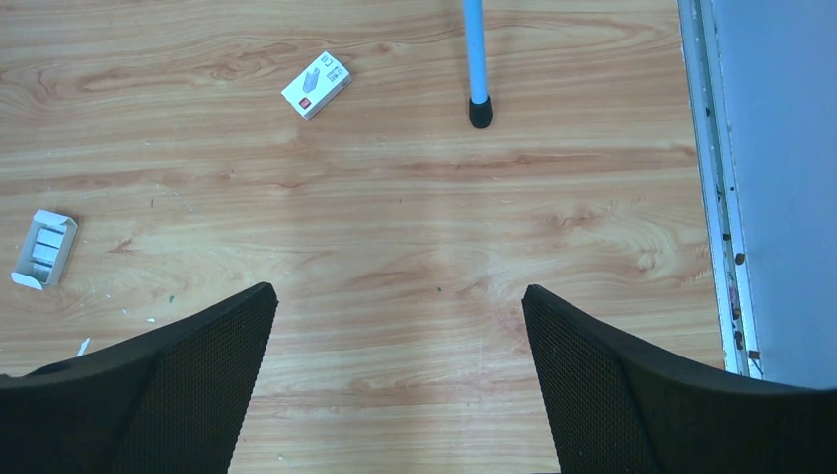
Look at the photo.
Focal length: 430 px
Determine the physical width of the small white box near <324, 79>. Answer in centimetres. About 3.3 cm.
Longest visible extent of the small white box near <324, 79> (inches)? About 2.2 in.
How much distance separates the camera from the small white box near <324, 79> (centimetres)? About 36.4 cm.
